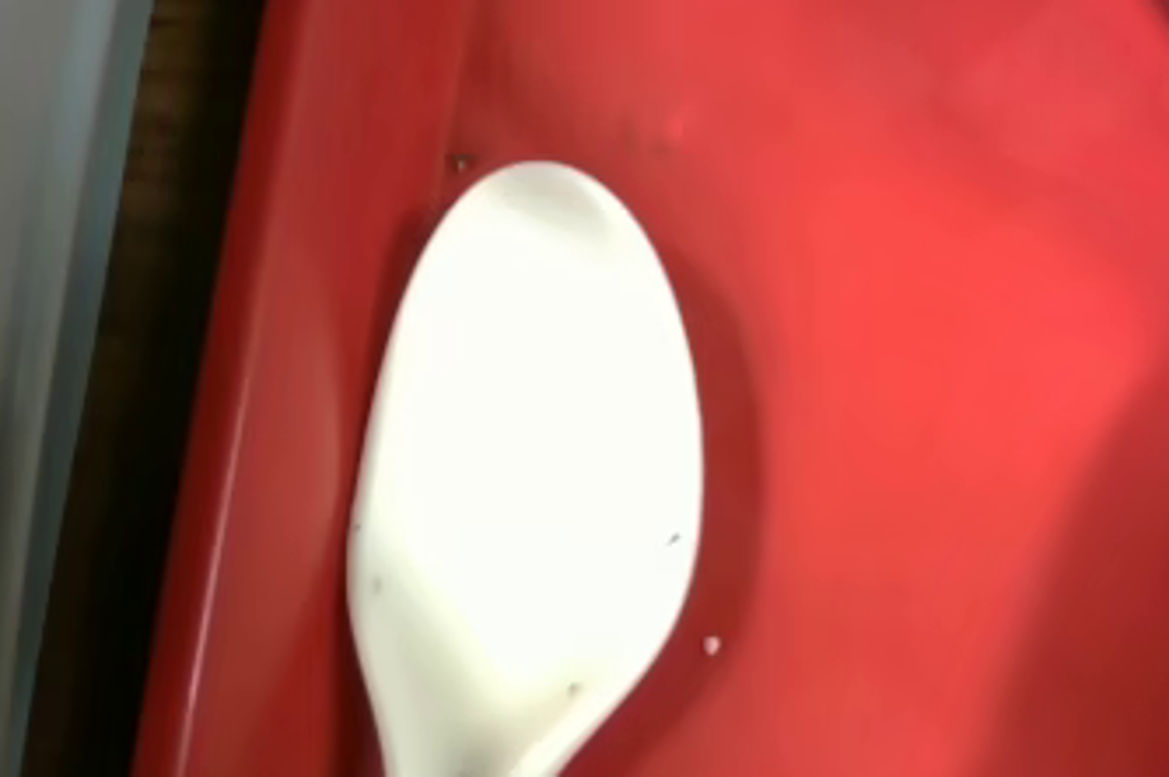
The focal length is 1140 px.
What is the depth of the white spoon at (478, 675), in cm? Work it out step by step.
Actual size: about 2.5 cm
Edges: (362, 675), (645, 675)
Size in pixels = 645 - 362 = 283 px
Distance from the camera = focal length * actual size / size in pixels = 1140 * 2.5 / 283 = 10.1 cm
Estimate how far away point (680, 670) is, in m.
0.105
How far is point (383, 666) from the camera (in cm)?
10.1
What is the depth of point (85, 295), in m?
0.095
